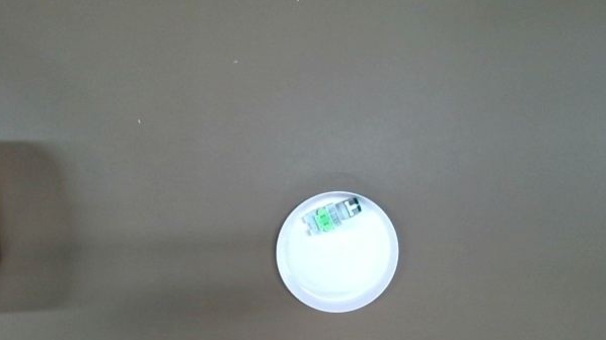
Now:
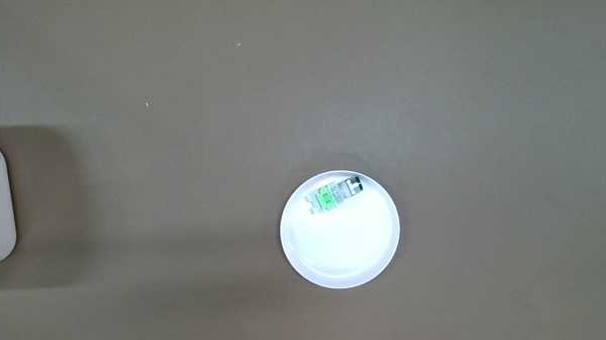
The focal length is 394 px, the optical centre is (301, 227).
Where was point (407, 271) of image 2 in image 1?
[406, 294]
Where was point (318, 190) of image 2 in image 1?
[316, 212]
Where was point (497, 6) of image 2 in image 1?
[495, 29]
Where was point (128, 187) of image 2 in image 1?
[117, 206]
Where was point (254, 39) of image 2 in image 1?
[251, 57]
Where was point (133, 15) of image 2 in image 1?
[126, 29]
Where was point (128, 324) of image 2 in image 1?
out of view
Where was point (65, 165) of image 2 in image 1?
[51, 183]
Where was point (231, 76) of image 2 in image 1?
[227, 93]
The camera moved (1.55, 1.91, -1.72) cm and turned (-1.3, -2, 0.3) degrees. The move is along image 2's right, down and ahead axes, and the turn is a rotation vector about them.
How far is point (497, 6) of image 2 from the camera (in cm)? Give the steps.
Same point in image 1: (495, 29)
Lens distortion: small
Without the rotation = (495, 29) rotated by (1.3, 2, -0.3) degrees = (514, 13)
Shift in x = 514 − 497 = 17 px
Pixels from centre = 514 − 301 = 213 px
Depth = (focal length × move right − pixels from centre × move ahead) / shift = (394 × 1.55 − 213 × (-1.72)) / 17 = (610.7 − (-366.36)) / 17 = 977.06 / 17 = 57.5 cm
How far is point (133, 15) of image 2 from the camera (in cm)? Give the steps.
Same point in image 1: (126, 29)
Lens distortion: small
Without the rotation = (126, 29) rotated by (1.3, 2, -0.3) degrees = (139, 22)
Shift in y = 22 − 15 = 7 px, too small to triangulate
Depth by eye ≈ 58.3 cm
